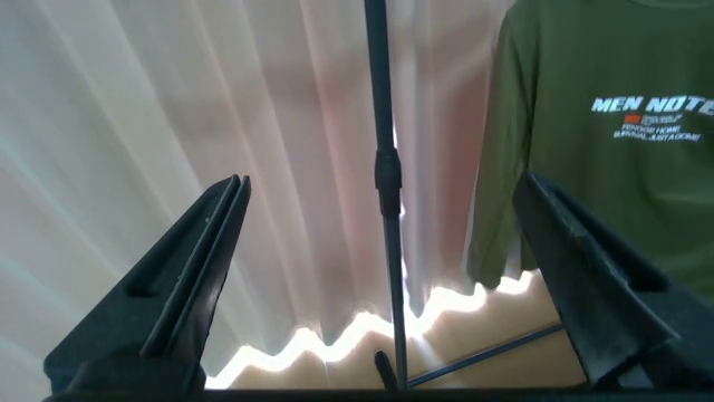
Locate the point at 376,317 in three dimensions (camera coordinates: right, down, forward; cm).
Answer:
(6.8, 36.7, 112.3)

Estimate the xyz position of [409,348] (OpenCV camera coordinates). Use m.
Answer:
(0.164, 0.443, 1.069)

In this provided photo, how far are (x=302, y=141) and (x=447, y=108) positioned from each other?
30.2cm

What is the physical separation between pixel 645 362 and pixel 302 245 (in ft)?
2.672

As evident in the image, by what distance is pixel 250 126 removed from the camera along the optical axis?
69.0cm

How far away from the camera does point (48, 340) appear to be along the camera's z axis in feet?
2.737

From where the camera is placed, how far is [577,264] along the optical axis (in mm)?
97

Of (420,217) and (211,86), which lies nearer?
(211,86)

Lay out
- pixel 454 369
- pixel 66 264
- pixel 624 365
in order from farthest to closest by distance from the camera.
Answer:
pixel 454 369, pixel 66 264, pixel 624 365

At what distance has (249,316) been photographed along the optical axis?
38.26 inches

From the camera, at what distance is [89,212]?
2.175 feet

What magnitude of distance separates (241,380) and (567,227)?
1.172 m

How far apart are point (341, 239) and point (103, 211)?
0.513 m

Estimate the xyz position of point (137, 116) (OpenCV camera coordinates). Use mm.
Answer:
(-360, -136, 600)

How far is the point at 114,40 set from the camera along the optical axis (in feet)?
1.705

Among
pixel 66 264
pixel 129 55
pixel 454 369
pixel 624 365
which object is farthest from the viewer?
pixel 454 369

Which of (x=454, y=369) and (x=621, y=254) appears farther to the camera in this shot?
(x=454, y=369)

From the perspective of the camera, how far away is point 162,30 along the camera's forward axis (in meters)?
0.539

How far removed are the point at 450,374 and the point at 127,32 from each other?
3.461 ft

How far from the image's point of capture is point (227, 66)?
61.7 centimetres

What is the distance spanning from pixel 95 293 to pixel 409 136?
749 mm

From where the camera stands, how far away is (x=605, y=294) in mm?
86
